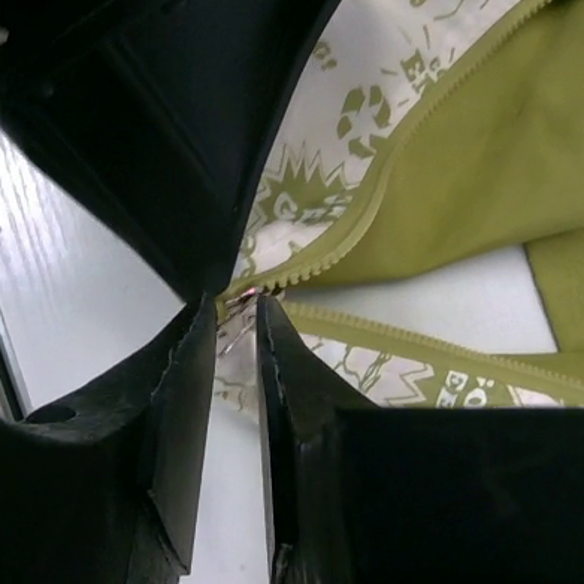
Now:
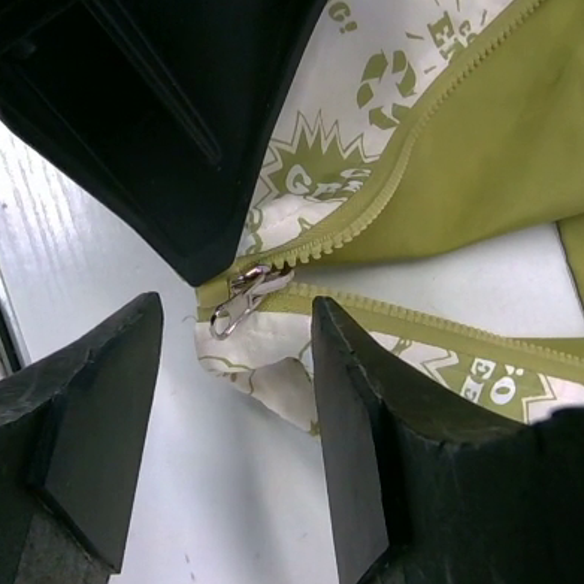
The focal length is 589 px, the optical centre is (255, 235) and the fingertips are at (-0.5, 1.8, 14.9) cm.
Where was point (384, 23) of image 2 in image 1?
[361, 60]
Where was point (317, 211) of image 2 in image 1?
[305, 235]
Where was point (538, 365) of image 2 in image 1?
[507, 377]
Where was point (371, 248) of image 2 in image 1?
[354, 270]
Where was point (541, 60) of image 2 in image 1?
[505, 94]
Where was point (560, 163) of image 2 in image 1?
[524, 189]
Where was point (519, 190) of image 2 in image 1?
[487, 214]
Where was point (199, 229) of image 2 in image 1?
[198, 253]
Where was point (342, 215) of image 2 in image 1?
[328, 239]
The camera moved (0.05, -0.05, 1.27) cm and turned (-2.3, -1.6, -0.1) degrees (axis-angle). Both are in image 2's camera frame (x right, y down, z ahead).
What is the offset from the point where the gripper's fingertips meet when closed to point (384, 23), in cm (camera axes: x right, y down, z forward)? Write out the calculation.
Match in image 1: (361, 60)
Lens distortion: small, but the point shifts too little to triangulate reliably
Depth ≈ 19.8 cm
Right of the camera = (x − centre x) × depth / focal length = (384 − 255) × 19.8 / 589 = 4.3 cm
Down from the camera = (y − centre y) × depth / focal length = (23 − 235) × 19.8 / 589 = -7.1 cm
Offset = (right, down, depth) − fingertips = (4.3, -7.1, 19.8) − (-0.5, 1.8, 14.9) = (4.8, -8.9, 4.9) cm
Between the fingers? no
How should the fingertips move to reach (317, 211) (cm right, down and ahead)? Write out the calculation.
Match in image 1: (305, 235)
Lens distortion: small
Corrected for the turn = (305, 235) rotated by (2.3, 1.6, 0.1) degrees = (322, 211)
Shift in x = 322 − 317 = 5 px, too small to triangulate
Depth ≈ 15.9 cm
Right of the camera = (x − centre x) × depth / focal length = (317 − 255) × 15.9 / 589 = 1.7 cm
Down from the camera = (y − centre y) × depth / focal length = (211 − 235) × 15.9 / 589 = -0.6 cm
Offset = (right, down, depth) − fingertips = (1.7, -0.6, 15.9) − (-0.5, 1.8, 14.9) = (2.2, -2.4, 1.0) cm
Between the fingers? no
